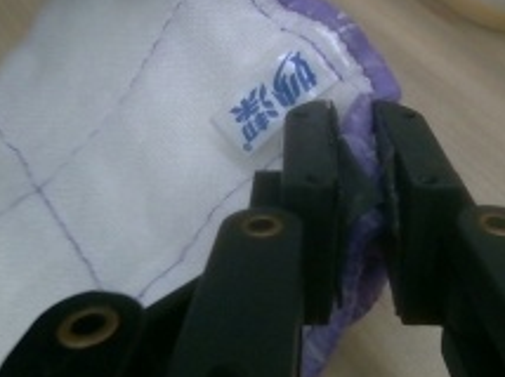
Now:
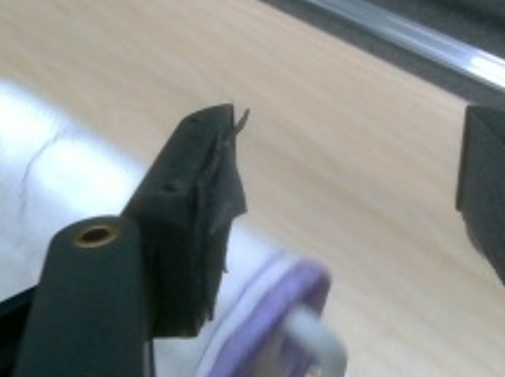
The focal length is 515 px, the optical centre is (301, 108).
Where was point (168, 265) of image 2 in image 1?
on the gripper
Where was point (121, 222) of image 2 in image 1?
on the gripper
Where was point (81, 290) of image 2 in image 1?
on the gripper
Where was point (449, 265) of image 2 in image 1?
out of view
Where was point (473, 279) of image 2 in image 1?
out of view
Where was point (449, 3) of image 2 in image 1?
out of view
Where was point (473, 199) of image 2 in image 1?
on the gripper
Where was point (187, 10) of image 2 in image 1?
out of view
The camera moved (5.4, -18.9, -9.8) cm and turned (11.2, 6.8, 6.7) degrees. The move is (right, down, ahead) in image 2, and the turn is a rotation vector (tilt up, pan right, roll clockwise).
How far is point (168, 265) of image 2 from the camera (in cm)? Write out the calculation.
Same point in image 1: it moves with the camera, so can't triangulate
Depth by eye ≈ 7.3 cm
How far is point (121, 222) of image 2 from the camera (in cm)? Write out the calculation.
Same point in image 1: it moves with the camera, so can't triangulate
Depth by eye ≈ 7.0 cm
